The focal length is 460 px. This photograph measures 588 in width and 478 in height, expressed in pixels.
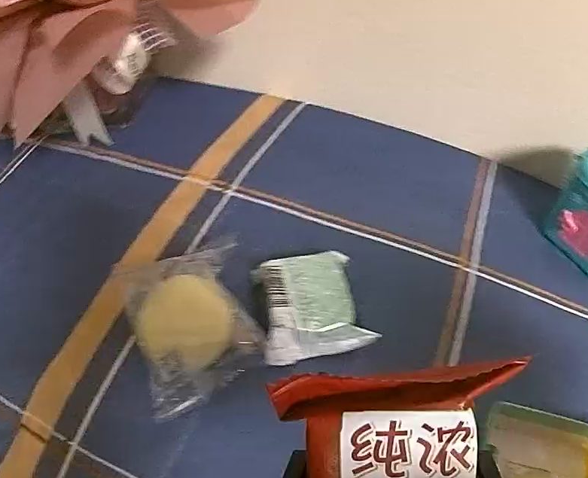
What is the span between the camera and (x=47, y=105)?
0.981ft

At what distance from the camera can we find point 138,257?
32.6cm

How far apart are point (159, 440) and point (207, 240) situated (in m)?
0.148

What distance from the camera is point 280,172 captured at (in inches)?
15.36

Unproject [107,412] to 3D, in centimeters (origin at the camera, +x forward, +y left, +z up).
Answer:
(24.9, 11.7, -9.6)

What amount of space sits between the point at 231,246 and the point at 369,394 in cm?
24.2

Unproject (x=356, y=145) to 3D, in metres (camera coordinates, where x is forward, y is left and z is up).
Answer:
(0.422, -0.055, 0.087)

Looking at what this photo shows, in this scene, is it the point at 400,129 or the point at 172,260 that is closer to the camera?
the point at 172,260

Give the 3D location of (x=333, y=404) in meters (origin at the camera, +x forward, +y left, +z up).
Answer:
(0.098, -0.008, -0.037)

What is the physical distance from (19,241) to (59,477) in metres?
0.199

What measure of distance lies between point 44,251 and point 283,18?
0.294m

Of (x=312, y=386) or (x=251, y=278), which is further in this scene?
(x=251, y=278)

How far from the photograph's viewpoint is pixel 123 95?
1.405ft

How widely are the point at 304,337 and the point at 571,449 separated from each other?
7.09 inches

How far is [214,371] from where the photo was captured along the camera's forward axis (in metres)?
0.257

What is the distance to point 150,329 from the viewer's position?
0.253 m

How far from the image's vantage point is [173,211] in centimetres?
35.7

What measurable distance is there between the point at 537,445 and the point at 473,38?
335mm

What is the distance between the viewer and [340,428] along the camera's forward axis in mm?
95

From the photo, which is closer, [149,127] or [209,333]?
[209,333]

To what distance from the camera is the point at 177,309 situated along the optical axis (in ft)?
0.836

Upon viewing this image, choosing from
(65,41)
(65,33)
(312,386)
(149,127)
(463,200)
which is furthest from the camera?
(149,127)

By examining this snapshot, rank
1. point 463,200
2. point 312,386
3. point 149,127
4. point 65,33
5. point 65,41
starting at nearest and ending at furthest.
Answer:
point 312,386 < point 65,33 < point 65,41 < point 463,200 < point 149,127
